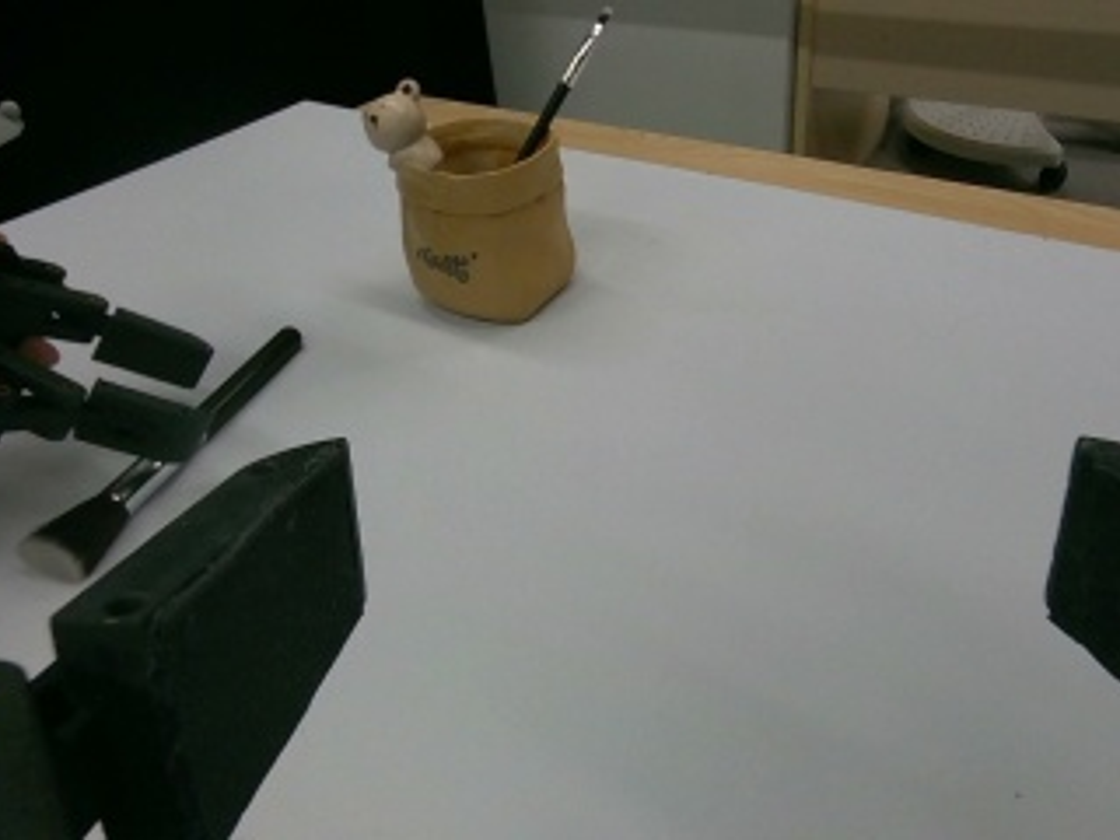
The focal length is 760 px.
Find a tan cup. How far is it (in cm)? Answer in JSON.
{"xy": [484, 229], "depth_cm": 33.9}
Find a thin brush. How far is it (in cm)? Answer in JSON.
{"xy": [68, 547], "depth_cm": 26.3}
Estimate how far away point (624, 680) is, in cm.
22.3
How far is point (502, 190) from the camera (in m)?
0.329
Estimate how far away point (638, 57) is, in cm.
154.5
